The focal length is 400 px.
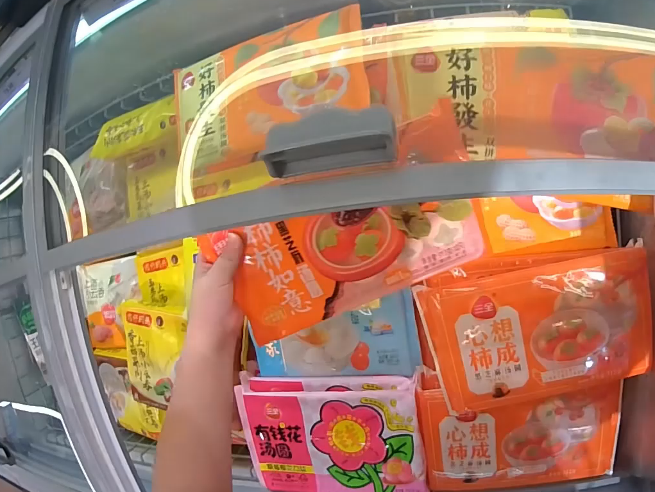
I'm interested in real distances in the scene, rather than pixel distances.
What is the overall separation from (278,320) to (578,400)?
36.6 cm

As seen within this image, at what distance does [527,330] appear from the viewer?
0.381 meters

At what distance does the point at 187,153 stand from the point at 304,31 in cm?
21.5

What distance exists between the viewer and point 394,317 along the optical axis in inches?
19.07

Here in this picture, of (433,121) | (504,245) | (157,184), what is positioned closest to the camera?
(433,121)

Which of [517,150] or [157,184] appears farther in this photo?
[157,184]

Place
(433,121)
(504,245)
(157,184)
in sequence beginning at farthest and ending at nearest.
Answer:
1. (157,184)
2. (504,245)
3. (433,121)

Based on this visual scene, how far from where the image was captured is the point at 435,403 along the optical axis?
45.6 cm

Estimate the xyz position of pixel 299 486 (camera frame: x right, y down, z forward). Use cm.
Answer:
(-5.9, 34.2, 50.5)

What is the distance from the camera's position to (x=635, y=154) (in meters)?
0.261

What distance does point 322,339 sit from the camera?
521 millimetres

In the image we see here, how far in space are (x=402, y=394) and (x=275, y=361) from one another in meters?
0.190

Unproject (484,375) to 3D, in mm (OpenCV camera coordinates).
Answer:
(173, 144, 400)

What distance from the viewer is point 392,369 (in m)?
0.493

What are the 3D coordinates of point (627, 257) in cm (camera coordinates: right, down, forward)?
(31.8, 0.1, 33.8)

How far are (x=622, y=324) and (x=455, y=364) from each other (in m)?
0.201

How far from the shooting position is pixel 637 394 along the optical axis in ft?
1.194

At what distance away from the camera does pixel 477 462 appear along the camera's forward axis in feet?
1.404

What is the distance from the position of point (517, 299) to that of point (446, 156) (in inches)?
6.95

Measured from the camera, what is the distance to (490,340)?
0.397 m

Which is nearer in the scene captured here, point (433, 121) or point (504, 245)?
point (433, 121)

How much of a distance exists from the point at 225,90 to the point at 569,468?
67.2 centimetres

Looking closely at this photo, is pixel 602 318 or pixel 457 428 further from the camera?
pixel 457 428
